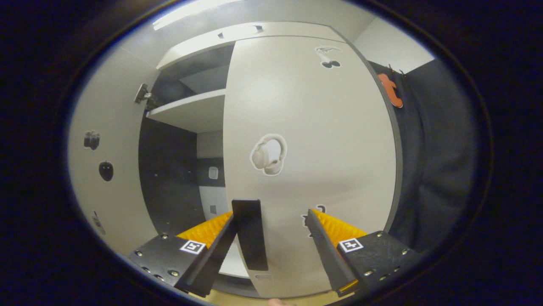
between the spot at pixel (248, 121) and the spot at pixel (185, 217) which is further from camera

the spot at pixel (185, 217)

What's the range from the camera to the spot at pixel (373, 109) in mm? No need to be exact.

154 mm

Find the distance between the spot at pixel (347, 237) and the camera. Use mm. No need to be exact.

78 mm

Taking 300 mm as the threshold, is the spot at pixel (239, 97) beyond it from the camera?

no

How far away does the spot at pixel (284, 137) sit from the point where this was shot in mm? No need to be exact.

159 mm

